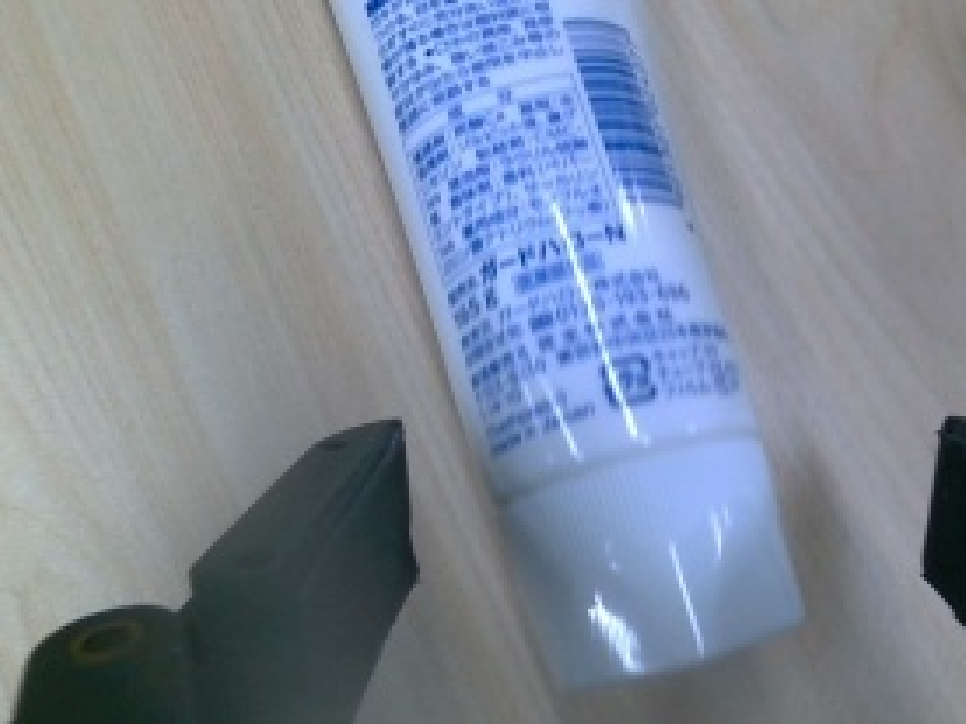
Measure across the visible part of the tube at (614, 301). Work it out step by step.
Real size ≈ 3.9 cm
Endpoints: (443, 355), (707, 273)
Size in pixels = sqrt((707 - 443)^2 + (355 - 273)^2) = 276 px
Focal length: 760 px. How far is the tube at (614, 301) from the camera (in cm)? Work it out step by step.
Depth = focal length * real size / size in pixels = 760 * 3.9 / 276 = 10.7 cm
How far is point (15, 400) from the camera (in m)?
0.131
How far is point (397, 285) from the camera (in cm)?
13.5
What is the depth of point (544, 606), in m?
0.106
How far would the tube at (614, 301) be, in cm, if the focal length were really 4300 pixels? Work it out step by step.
Depth = focal length * real size / size in pixels = 4300 * 3.9 / 276 = 60.8 cm
